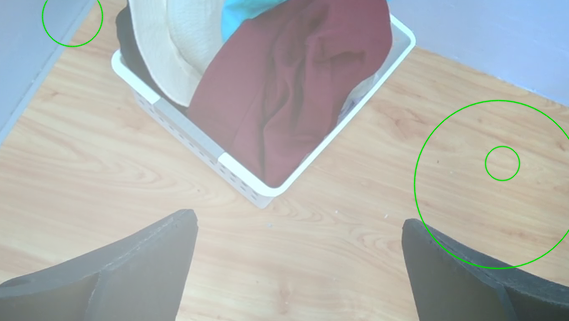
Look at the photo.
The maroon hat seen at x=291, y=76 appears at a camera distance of 32.7cm.
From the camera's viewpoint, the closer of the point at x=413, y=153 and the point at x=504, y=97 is the point at x=413, y=153.
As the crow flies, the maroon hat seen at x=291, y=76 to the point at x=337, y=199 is 17.1cm.
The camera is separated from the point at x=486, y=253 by 44.4cm.
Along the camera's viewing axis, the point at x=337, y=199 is 43.0cm out.
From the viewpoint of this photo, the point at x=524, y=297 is 6.6cm away.
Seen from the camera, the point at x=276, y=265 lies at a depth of 38.4cm.
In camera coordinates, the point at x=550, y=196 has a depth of 50.4cm.
